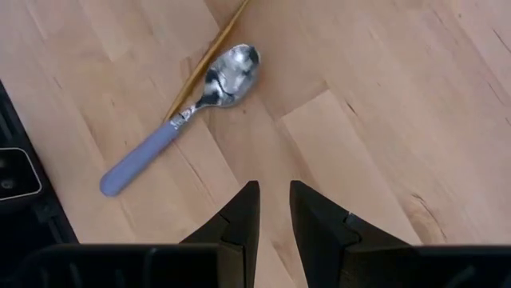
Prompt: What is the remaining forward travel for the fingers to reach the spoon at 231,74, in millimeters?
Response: Estimated 90 mm.

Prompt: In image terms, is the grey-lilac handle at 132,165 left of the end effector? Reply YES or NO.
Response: YES.

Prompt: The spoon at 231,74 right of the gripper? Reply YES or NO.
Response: NO.

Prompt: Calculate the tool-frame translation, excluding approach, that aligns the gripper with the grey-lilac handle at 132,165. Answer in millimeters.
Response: It's 106 mm to the left and 29 mm down in the gripper's frame.

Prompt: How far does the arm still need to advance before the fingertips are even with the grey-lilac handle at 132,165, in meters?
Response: Roughly 0.088 m ahead of the tips.

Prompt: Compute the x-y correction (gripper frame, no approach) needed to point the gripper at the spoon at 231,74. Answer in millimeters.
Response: The in-plane displacement from the gripper axis to the spoon at 231,74 amounts to 26 mm to the left and 39 mm up.

